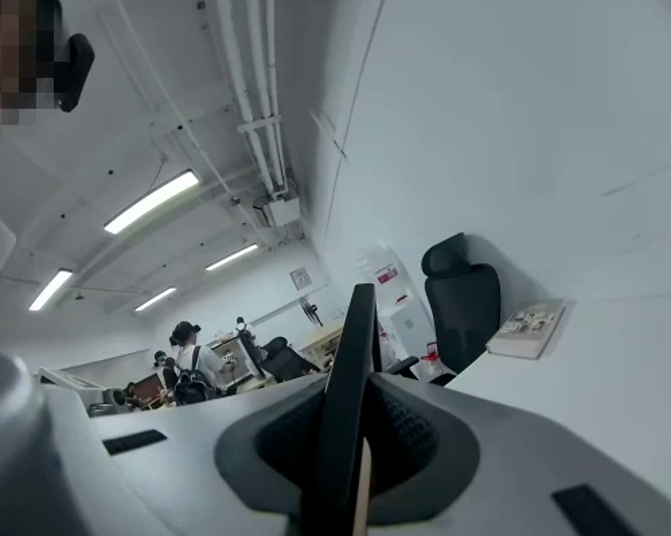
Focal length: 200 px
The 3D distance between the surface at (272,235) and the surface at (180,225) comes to 2.05 meters.
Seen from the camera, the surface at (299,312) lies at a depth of 4.99 meters.
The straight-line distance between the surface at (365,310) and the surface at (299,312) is 5.08 meters.
